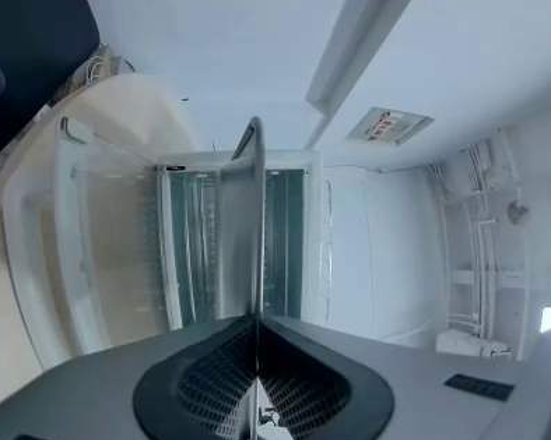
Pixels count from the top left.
How far into the scene is the surface at column 444, row 247, counting from the camera? Use m. Tell me briefly.
Roughly 2.07 m.

Work out how far the surface at column 390, row 278 is from the camera's viewpoint. Use m. Answer in a sentence.
I'd estimate 2.01 m.

Report the depth value at the surface at column 399, row 287. Use m. Tell me briefly.
About 2.01 m.

The surface at column 220, row 143 closer than 0.73 m to the lens? Yes or no?
No

